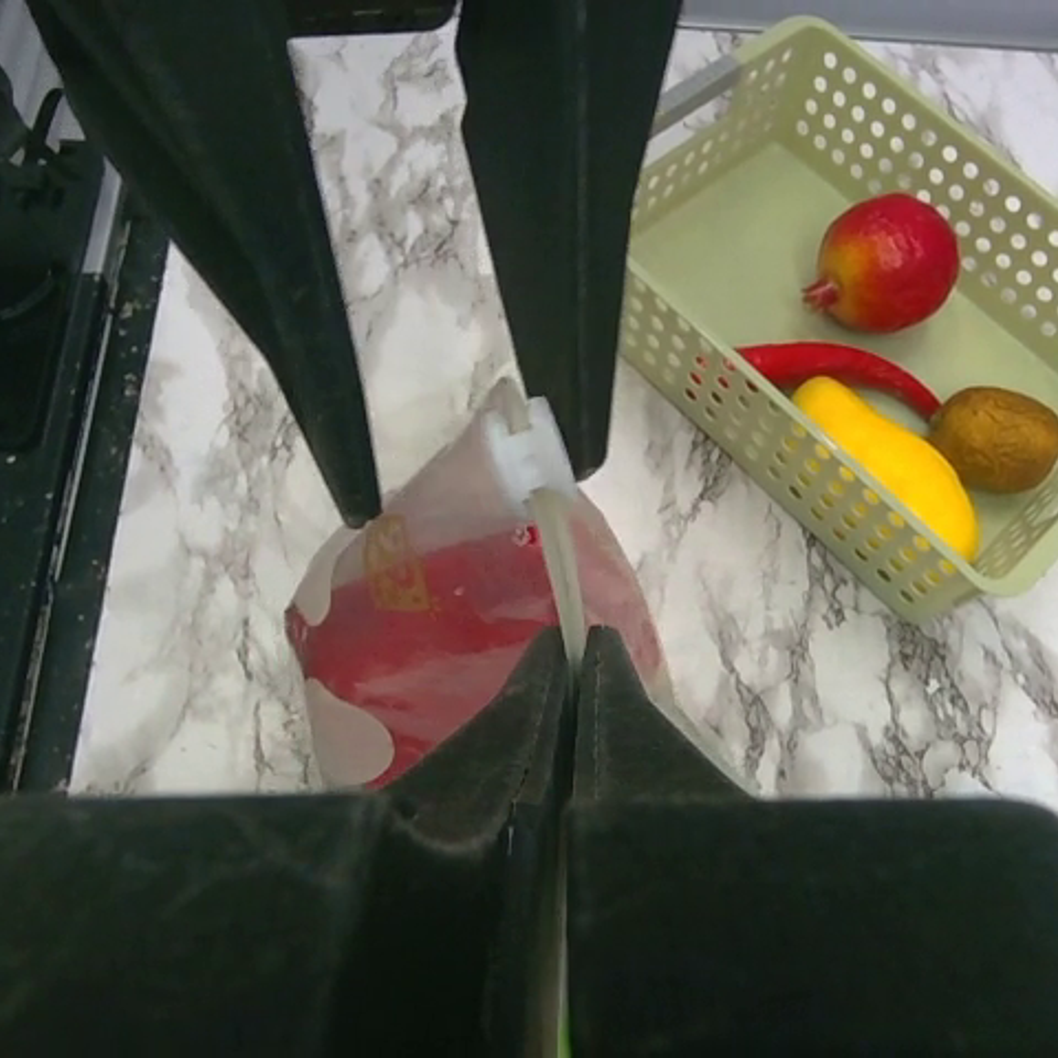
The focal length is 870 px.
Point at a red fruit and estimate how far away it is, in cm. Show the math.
Pixel: (889, 258)
Edges: (855, 327), (918, 201)
Span in the image = sqrt((918 - 855)^2 + (327 - 201)^2) = 141 px
Physical span: about 7.1 cm
Depth = focal length * physical span / span in the image = 870 * 7.1 / 141 = 43.8 cm
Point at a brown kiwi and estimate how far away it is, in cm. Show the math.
Pixel: (1001, 439)
Edges: (939, 412), (1052, 468)
Span in the image = sqrt((1052 - 939)^2 + (468 - 412)^2) = 126 px
Physical span: about 6.3 cm
Depth = focal length * physical span / span in the image = 870 * 6.3 / 126 = 43.5 cm
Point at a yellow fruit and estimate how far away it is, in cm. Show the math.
Pixel: (913, 472)
Edges: (813, 380), (977, 530)
Span in the image = sqrt((977 - 813)^2 + (530 - 380)^2) = 222 px
Physical span: about 10.8 cm
Depth = focal length * physical span / span in the image = 870 * 10.8 / 222 = 42.3 cm
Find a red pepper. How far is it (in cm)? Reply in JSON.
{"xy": [792, 362], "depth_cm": 45.6}
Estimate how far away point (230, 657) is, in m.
0.398
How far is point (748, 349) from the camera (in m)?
0.457
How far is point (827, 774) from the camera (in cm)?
40.6
